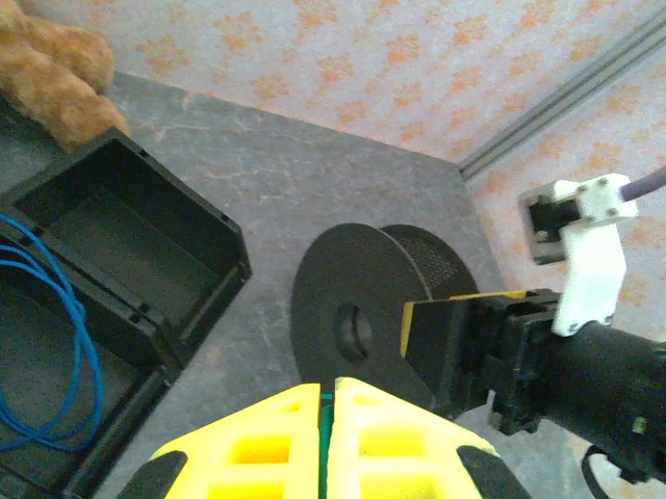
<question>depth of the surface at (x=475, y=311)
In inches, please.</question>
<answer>Its depth is about 8.4 inches.</answer>
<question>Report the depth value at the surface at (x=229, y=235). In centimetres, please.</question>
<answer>38.1 centimetres or so.</answer>
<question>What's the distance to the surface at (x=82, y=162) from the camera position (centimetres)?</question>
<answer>Close to 33.0 centimetres.</answer>
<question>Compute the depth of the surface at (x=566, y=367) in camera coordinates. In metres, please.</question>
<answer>Roughly 0.192 metres.</answer>
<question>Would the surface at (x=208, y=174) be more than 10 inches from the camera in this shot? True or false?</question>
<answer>true</answer>
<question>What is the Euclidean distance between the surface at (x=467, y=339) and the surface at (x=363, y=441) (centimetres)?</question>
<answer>I get 16.3 centimetres.</answer>
